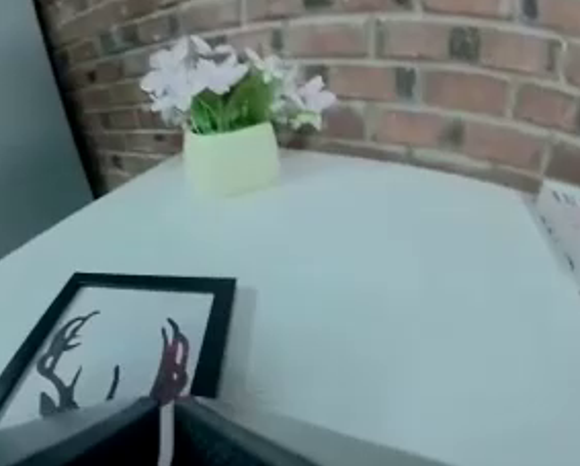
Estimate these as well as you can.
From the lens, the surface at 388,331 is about 218 millimetres away.
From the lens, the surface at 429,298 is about 247 millimetres away.
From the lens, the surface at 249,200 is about 374 millimetres away.
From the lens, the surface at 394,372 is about 191 millimetres away.
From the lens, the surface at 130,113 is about 614 millimetres away.
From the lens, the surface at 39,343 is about 171 millimetres away.
